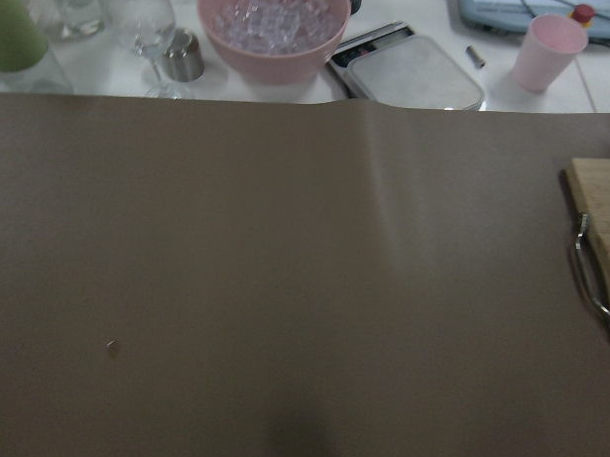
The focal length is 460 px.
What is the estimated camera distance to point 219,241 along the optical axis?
1.371ft

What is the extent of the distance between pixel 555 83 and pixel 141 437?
662 mm

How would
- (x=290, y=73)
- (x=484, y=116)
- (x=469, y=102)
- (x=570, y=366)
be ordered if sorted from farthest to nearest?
(x=469, y=102)
(x=290, y=73)
(x=484, y=116)
(x=570, y=366)

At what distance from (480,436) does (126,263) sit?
32.8cm

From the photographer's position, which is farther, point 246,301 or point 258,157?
point 258,157

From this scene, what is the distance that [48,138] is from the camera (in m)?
0.448

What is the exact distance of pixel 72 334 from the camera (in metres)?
0.378

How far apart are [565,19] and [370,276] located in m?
0.459

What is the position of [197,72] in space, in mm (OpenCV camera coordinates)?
(-139, -202, 596)

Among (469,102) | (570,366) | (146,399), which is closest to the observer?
(146,399)

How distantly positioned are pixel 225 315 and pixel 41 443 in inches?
6.51

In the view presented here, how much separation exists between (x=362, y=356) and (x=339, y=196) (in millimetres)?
150

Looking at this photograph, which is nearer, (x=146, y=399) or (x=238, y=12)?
(x=146, y=399)

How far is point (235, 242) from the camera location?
41.8 cm

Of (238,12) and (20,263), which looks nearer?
(20,263)

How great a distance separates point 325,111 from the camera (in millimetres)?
482

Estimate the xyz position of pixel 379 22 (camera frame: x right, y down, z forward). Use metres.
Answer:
(0.105, -0.291, 0.650)

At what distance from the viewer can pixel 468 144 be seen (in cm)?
47.7

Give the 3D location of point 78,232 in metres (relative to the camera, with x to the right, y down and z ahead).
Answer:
(-0.203, 0.004, 0.412)

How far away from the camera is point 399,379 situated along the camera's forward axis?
0.381 m

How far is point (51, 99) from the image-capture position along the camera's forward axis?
467 mm

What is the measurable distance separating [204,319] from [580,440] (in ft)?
1.054

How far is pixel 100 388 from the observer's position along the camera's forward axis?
14.30 inches
